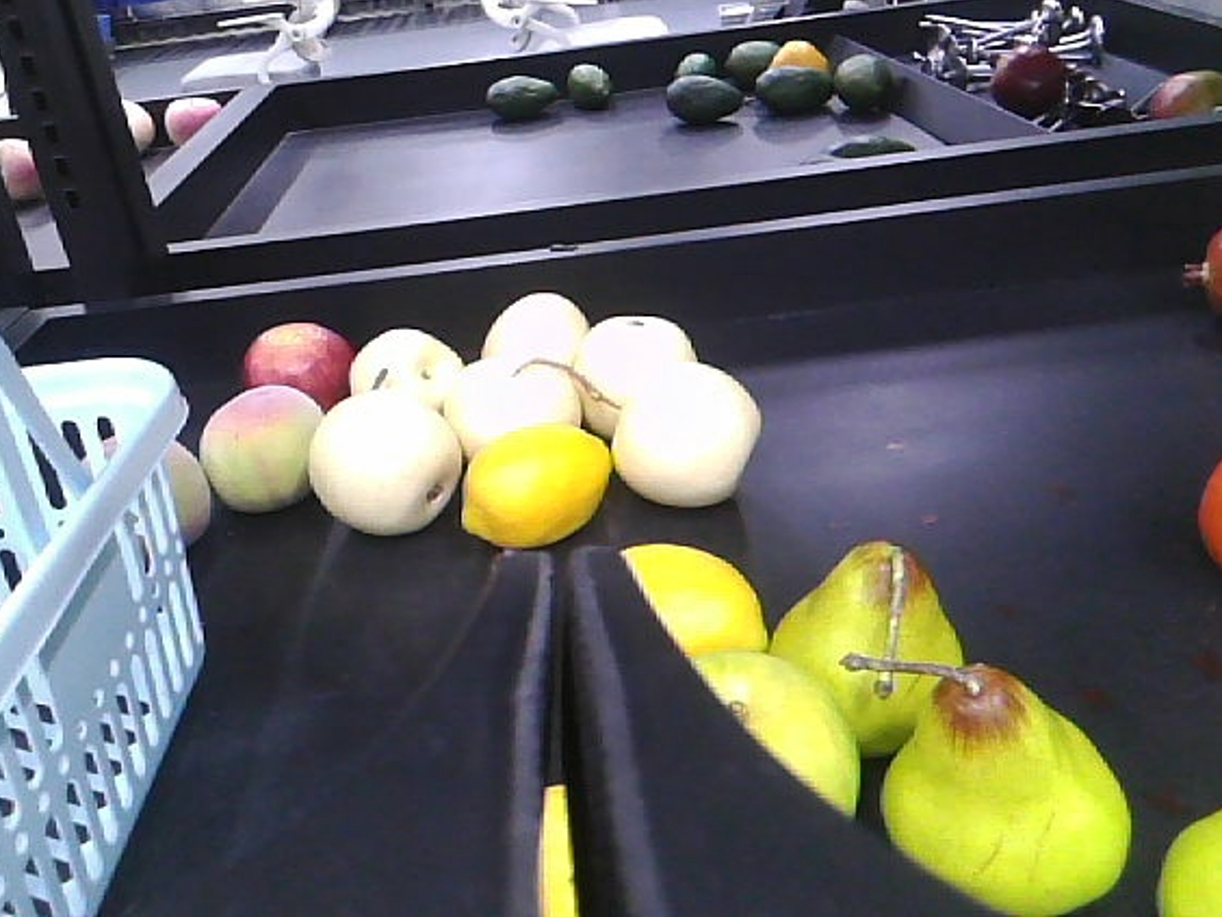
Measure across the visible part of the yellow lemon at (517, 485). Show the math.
True span ~ 8.2 cm
Endpoints: (464, 485), (609, 485)
Span in pixels = 609 - 464 = 145 px
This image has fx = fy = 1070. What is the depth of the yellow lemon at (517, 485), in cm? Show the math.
Depth = focal length * true span / span in pixels = 1070 * 8.2 / 145 = 60.5 cm
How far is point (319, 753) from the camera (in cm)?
48.1
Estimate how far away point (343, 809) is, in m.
0.069
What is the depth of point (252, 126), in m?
1.405
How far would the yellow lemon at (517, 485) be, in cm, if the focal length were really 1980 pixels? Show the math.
Depth = focal length * true span / span in pixels = 1980 * 8.2 / 145 = 112.0 cm
